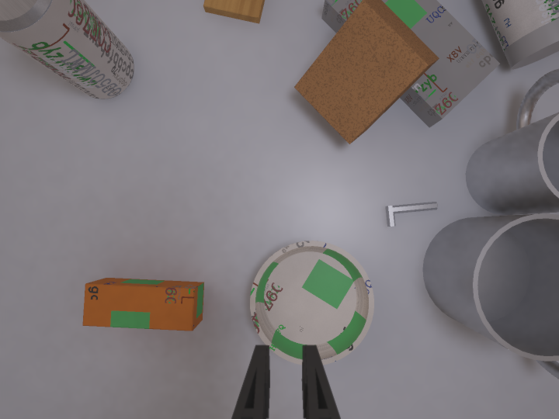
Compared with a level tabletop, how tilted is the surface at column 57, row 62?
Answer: 90°
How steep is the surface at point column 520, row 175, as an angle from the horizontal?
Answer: 90°
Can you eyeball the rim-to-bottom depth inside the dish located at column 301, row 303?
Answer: 2.3 cm
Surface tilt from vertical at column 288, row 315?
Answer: 90°
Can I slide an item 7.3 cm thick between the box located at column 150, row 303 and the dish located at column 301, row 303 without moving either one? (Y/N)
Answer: N
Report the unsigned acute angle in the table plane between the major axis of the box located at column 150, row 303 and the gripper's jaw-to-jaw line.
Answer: 3°
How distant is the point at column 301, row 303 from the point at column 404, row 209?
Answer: 11.6 cm
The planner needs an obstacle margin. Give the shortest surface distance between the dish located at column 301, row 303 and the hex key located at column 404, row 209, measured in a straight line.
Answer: 4.3 cm
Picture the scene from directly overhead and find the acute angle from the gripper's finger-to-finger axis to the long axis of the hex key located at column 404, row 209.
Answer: 5°
